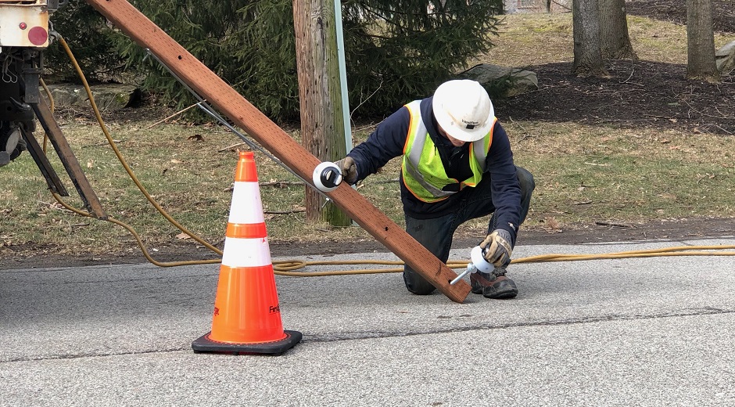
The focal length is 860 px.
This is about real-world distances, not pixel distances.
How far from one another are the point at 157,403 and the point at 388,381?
36.3 inches

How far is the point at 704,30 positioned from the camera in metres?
14.9

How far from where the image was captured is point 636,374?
3619mm

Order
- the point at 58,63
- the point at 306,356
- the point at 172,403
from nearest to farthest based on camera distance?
the point at 172,403 < the point at 306,356 < the point at 58,63

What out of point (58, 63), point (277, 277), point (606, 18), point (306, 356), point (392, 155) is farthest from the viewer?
point (606, 18)

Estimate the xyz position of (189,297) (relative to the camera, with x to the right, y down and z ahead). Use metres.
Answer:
(-1.05, 0.56, 5.09)

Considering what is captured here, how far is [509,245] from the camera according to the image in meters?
4.55

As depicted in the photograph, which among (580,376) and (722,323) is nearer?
(580,376)

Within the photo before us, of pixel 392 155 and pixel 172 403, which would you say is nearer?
pixel 172 403

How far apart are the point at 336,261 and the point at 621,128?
7.81m

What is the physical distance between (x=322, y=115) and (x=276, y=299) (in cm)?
380

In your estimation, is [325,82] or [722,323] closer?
[722,323]

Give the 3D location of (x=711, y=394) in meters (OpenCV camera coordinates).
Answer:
(1.35, 0.75, 3.37)

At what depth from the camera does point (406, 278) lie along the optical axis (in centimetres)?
522

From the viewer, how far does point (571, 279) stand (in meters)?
5.57

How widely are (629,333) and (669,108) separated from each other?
10.5m

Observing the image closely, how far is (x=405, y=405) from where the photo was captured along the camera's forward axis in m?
3.27

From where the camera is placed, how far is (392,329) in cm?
429

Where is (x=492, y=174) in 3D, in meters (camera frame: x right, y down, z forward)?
(0.71, -0.17, 4.89)

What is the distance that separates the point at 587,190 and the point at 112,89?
8.07 metres

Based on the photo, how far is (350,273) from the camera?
227 inches

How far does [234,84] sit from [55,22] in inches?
128

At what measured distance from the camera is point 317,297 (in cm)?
509
